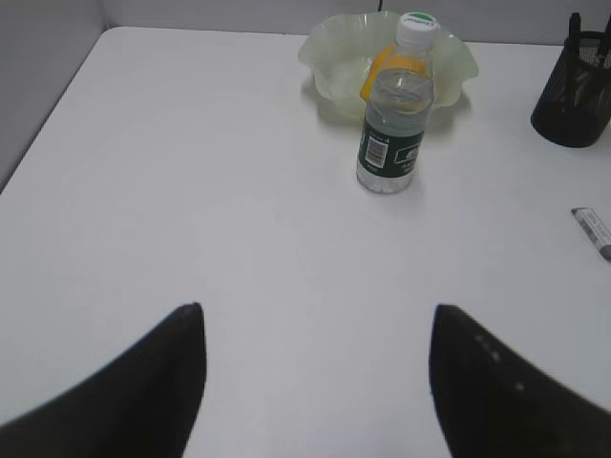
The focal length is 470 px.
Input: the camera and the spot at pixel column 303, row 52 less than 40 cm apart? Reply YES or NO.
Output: NO.
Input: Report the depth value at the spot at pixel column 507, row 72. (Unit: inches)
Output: It's about 25.3 in away.
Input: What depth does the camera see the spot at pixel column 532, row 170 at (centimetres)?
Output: It's about 51.3 cm away.
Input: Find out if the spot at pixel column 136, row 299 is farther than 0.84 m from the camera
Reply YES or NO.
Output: NO.
